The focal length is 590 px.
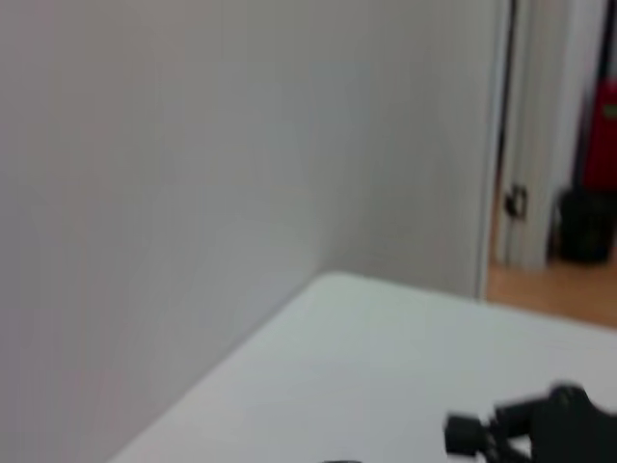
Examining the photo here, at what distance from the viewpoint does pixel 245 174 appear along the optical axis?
1.742 ft

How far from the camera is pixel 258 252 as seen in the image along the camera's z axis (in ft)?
1.878

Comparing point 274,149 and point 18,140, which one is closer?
point 18,140

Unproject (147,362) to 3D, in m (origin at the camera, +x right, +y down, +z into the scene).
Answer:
(-0.122, 0.101, 0.468)

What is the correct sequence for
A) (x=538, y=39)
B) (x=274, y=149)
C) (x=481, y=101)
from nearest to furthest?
1. (x=274, y=149)
2. (x=481, y=101)
3. (x=538, y=39)

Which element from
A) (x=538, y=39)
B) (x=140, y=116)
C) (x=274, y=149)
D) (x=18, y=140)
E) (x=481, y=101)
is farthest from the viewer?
(x=538, y=39)

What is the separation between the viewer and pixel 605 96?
6.486 ft

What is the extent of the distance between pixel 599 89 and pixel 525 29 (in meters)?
0.392

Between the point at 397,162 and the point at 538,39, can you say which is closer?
the point at 397,162

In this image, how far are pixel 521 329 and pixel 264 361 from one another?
23.6 cm

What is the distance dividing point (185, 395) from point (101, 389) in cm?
9.3

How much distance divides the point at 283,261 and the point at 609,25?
6.073ft

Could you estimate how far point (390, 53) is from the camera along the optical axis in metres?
0.740

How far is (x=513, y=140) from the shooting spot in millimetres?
1967

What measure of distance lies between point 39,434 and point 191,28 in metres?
0.306

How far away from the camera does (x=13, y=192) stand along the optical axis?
13.64 inches

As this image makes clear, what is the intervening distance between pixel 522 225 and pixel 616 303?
38.6 centimetres

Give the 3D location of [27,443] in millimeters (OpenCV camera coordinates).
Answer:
(-178, 136, 384)

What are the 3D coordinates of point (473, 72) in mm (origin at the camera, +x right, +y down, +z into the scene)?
(297, -280, 1024)

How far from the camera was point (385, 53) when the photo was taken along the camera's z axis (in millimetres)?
726

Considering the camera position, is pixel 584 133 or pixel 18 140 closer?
pixel 18 140

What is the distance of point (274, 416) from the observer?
18.55 inches

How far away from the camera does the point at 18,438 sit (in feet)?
1.240
